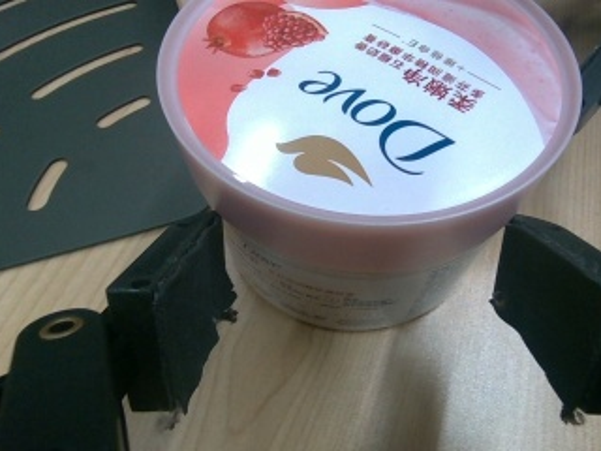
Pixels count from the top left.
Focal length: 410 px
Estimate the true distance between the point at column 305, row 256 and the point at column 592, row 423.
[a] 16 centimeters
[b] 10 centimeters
b
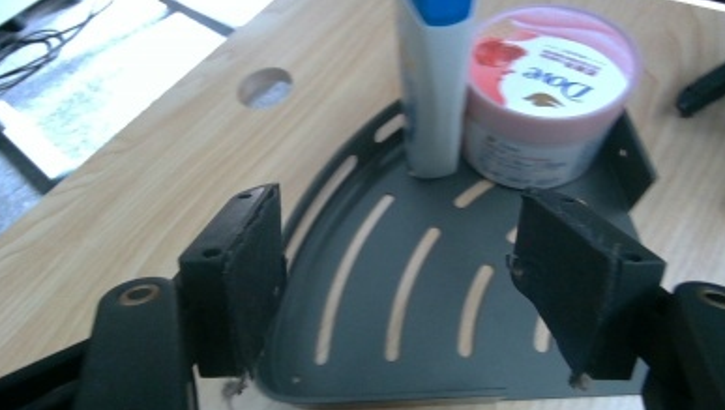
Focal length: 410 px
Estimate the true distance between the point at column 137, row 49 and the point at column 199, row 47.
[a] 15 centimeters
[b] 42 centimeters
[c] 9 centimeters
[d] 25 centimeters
d
